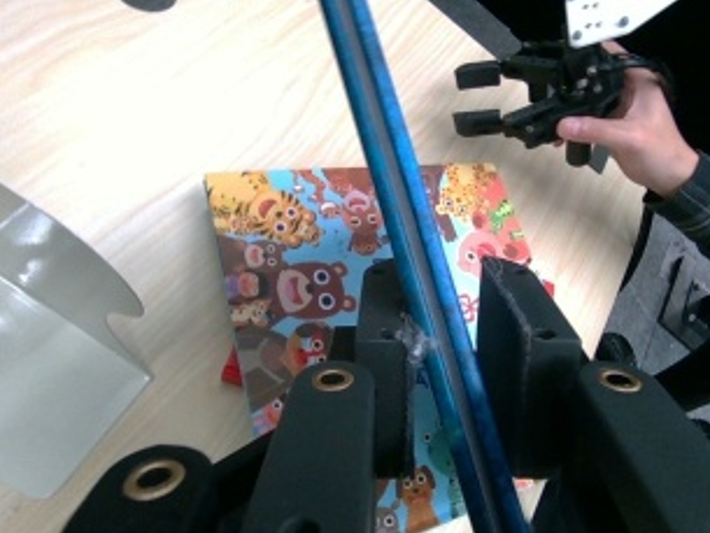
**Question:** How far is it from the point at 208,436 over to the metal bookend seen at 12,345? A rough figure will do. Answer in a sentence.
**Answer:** The segment joining the point at 208,436 and the metal bookend seen at 12,345 has a length of 0.13 metres.

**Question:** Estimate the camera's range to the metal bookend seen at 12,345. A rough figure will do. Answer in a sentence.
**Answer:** The metal bookend seen at 12,345 sits 0.31 metres from the camera.

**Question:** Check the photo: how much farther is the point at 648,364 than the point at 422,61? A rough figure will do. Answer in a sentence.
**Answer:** Behind the point at 422,61, at a greater camera distance, sits the point at 648,364, by 0.84 metres.

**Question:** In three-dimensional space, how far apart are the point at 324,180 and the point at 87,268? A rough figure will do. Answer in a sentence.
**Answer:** The real-world distance between the point at 324,180 and the point at 87,268 is approximately 0.21 metres.

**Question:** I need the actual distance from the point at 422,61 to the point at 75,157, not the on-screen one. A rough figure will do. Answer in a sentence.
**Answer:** The vector from the point at 422,61 to the point at 75,157 has a length of 0.34 metres.

